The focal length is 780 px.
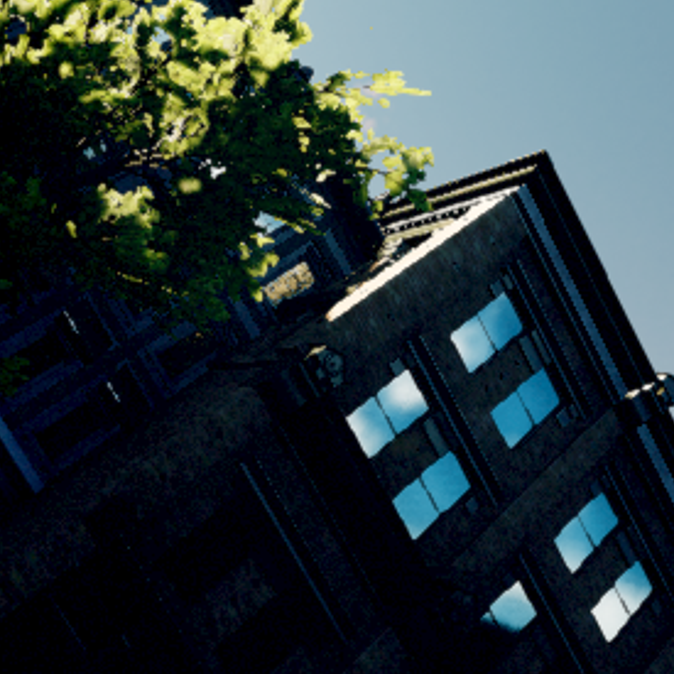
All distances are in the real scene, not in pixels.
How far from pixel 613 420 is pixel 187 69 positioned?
12667 mm

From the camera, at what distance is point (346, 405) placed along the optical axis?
567 inches

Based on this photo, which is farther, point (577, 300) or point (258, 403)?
point (577, 300)

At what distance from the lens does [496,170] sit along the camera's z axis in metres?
17.6

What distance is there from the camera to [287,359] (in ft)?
45.3

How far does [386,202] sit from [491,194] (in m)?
4.27

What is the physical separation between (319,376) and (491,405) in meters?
4.52

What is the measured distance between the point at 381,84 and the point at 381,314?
5.69 meters

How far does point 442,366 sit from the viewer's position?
1560 cm

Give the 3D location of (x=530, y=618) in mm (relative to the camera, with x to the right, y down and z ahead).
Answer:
(3836, 5625, 16687)

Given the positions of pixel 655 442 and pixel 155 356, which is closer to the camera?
pixel 155 356

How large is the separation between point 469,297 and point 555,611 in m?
6.52

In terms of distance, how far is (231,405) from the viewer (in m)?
13.0

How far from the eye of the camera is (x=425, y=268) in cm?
1520

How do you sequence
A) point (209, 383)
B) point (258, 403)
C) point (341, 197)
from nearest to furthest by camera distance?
point (258, 403) < point (209, 383) < point (341, 197)

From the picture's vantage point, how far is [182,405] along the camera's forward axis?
15.6 m

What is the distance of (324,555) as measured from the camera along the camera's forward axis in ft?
46.3

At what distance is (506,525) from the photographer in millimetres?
16004

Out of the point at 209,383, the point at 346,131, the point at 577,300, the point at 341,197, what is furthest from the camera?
the point at 341,197

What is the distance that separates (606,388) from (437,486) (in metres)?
4.76

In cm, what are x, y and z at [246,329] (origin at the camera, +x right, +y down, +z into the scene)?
(-209, -20, 1778)

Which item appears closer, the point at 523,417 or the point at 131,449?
the point at 131,449

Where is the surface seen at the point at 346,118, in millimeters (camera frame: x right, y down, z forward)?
(121, -2963, 10484)
